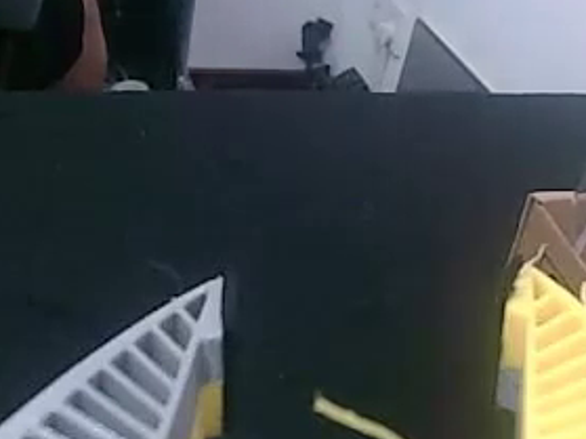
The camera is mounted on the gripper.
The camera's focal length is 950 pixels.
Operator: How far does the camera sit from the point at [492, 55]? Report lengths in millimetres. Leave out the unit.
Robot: 1469
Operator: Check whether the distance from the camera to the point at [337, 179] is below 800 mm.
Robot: Yes
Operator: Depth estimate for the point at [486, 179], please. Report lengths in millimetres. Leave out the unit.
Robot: 478
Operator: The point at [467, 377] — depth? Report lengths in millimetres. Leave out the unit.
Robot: 356
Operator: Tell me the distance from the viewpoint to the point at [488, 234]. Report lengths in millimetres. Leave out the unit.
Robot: 437
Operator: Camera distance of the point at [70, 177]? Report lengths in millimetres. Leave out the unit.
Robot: 423
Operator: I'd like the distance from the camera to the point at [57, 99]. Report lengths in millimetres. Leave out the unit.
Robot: 480
